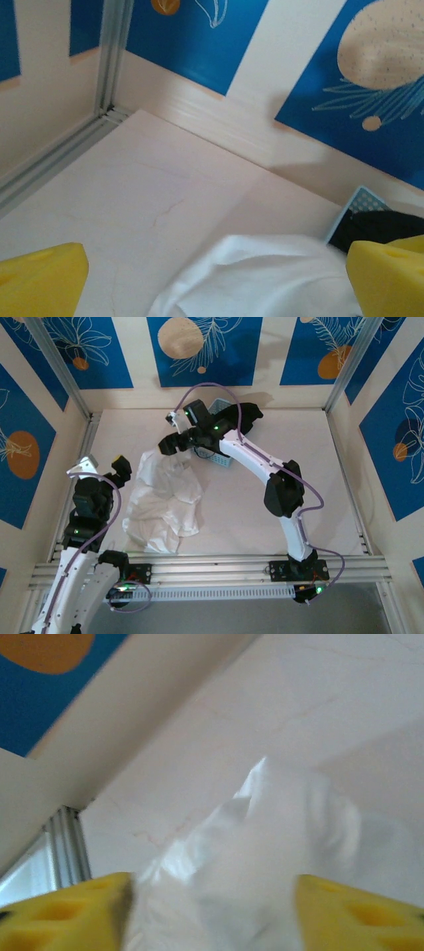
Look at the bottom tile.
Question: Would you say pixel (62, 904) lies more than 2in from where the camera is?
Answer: yep

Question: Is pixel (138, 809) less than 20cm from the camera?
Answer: nope

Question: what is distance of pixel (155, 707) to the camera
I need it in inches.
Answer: 21.2in

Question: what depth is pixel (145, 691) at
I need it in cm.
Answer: 50.6cm

